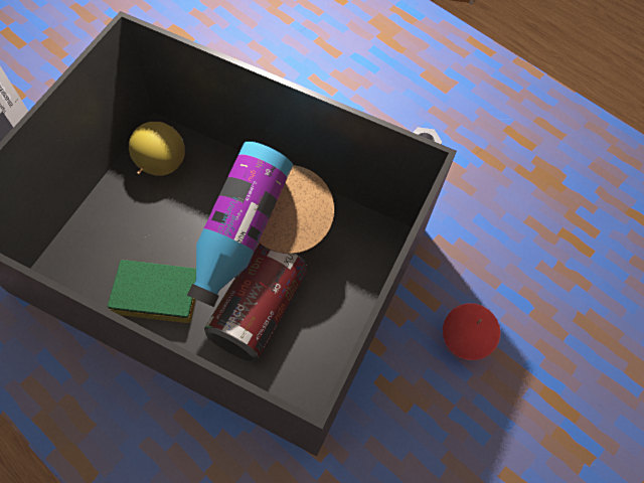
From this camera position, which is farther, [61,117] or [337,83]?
[337,83]

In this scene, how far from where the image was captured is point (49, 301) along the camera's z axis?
0.599m

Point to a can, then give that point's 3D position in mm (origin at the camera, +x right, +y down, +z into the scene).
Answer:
(256, 303), at (-69, 65, 632)

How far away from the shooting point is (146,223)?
0.742m

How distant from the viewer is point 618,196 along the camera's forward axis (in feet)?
2.577

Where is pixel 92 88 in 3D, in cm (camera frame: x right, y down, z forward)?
(-25.6, -17.1, 67.4)

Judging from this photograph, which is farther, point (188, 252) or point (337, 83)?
point (337, 83)

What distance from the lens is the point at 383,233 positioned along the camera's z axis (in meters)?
0.747

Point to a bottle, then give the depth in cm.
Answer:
(238, 218), 60.1 cm

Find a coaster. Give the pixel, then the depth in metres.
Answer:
[299, 213], 0.664 metres

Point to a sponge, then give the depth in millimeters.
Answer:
(153,291), 677 millimeters

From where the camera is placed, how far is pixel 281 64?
0.866 m

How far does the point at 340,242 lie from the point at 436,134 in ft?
0.649

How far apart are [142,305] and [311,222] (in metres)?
0.208

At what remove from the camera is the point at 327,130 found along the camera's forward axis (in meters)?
0.665

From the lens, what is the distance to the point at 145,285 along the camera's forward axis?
68.0 centimetres

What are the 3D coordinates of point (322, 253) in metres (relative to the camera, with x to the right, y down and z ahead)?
(0.001, 0.014, 0.732)

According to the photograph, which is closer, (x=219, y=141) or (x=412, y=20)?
(x=219, y=141)

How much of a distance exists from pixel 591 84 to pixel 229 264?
1.597m

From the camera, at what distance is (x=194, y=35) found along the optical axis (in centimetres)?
88.5

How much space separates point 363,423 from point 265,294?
17.4 cm
